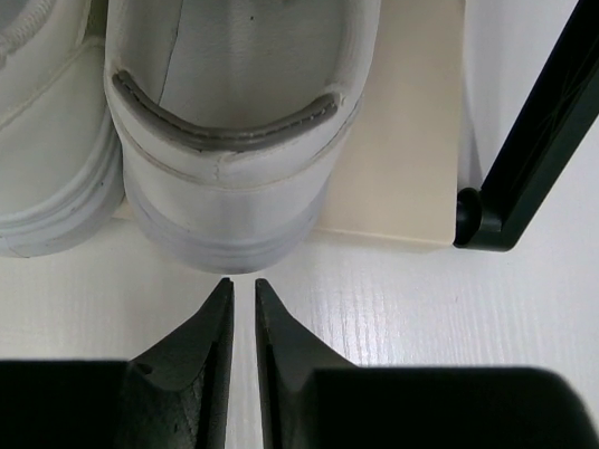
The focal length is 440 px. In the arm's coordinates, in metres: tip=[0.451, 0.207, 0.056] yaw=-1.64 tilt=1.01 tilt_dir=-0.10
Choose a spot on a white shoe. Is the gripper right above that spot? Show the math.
White shoe: pixel (6, 153)
Going straight down, the gripper lands at: (238, 291)
Offset right in the picture ≈ -0.058 m
Offset up in the picture ≈ 0.031 m
Picture right, in the arm's axes = (cos(yaw), sin(yaw)) = (cos(-1.64), sin(-1.64)) = (-0.069, -0.998)
Picture up, in the arm's axes = (-sin(yaw), cos(yaw)) = (0.998, -0.069)
Move = offset right × picture right + offset up × picture up = -0.058 × (-0.069, -0.998) + 0.031 × (0.998, -0.069) = (0.035, 0.056) m
Goal = tip + move = (0.451, 0.207) + (0.035, 0.056) = (0.486, 0.263) m
Length of the move = √(0.035² + 0.056²) = 0.066 m
Lined up (within 0.02 m)? 0.066 ≥ 0.02, so no
